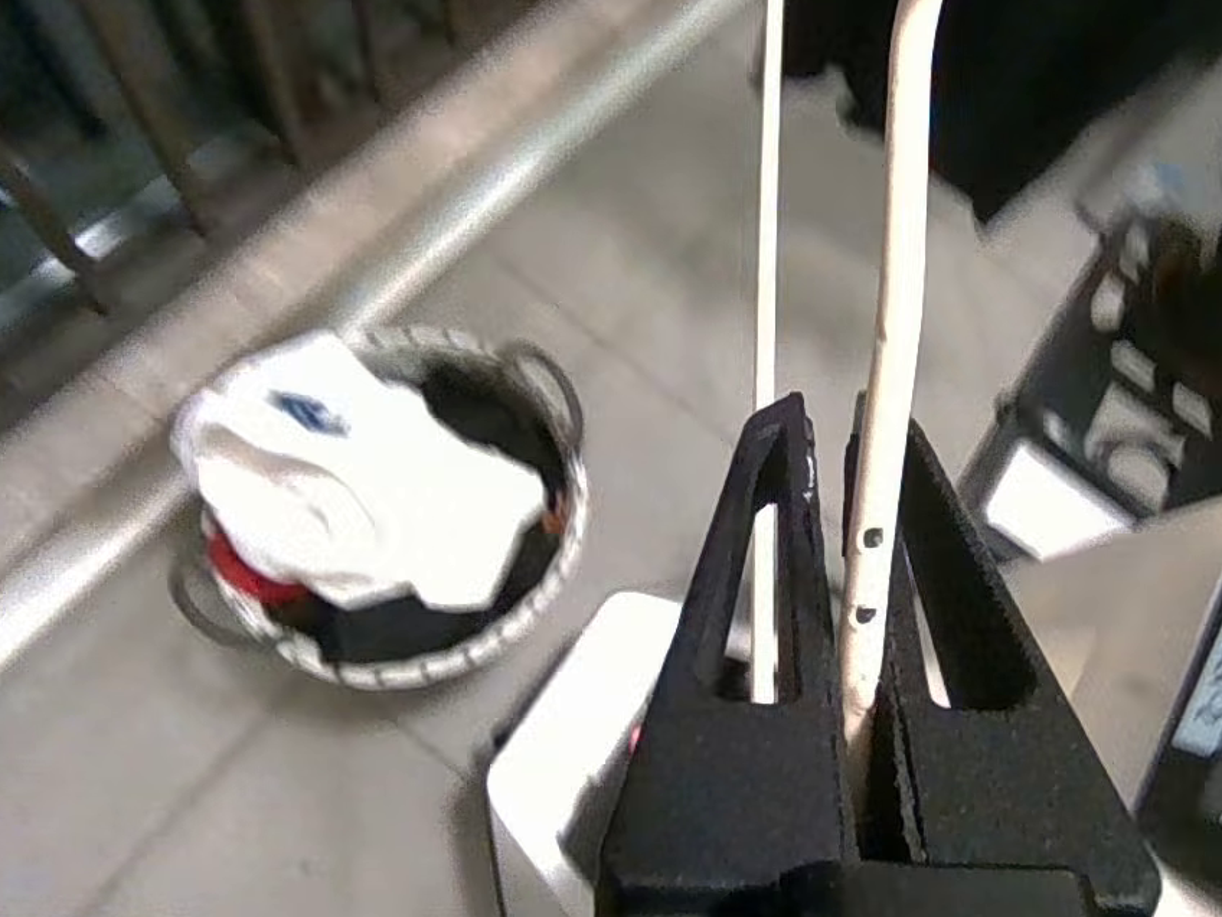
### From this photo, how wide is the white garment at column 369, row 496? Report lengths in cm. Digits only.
20.5

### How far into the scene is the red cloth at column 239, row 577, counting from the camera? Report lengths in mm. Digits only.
872

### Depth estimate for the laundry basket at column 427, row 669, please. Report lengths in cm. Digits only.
89.9

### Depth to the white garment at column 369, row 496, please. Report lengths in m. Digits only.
0.832

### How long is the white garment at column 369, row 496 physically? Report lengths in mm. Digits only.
314

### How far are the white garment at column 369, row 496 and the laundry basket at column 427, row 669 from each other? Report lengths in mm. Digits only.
183

